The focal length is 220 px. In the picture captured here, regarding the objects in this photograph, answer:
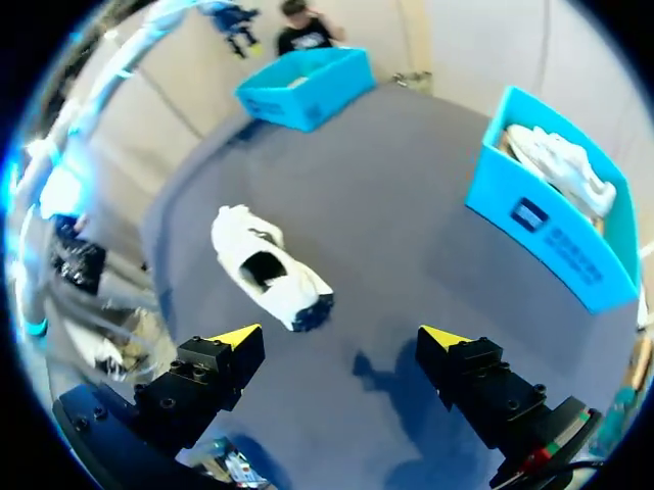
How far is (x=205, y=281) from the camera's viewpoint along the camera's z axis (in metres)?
0.411

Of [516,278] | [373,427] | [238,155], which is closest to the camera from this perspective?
[373,427]

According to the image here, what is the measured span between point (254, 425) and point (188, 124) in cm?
180.0

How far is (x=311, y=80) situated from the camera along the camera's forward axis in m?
0.384

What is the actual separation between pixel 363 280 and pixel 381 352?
11.5 cm

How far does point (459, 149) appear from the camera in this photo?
1.224ft

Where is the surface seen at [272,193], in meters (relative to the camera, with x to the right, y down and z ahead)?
(-0.152, -0.129, 0.449)

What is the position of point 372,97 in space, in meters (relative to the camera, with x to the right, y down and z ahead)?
(0.092, -0.449, 0.506)

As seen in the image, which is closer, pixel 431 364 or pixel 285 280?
pixel 431 364

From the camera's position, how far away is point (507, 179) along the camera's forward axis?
213 mm

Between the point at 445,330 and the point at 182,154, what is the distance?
1918mm

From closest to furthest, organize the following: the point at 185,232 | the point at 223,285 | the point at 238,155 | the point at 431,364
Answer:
the point at 431,364 → the point at 223,285 → the point at 185,232 → the point at 238,155

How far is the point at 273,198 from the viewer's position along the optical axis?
1.454 feet

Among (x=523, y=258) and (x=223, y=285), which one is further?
(x=223, y=285)

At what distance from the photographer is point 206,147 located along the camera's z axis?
0.665 m

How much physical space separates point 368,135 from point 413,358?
0.461 metres

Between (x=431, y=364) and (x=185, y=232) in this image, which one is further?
(x=185, y=232)

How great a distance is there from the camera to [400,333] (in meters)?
0.286

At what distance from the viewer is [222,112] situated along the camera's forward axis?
123.7cm

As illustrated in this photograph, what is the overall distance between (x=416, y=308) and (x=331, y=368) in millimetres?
154

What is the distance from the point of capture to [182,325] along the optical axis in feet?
1.272

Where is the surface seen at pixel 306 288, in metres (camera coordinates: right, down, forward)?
(-0.045, 0.048, 0.271)

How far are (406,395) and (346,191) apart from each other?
1.197ft
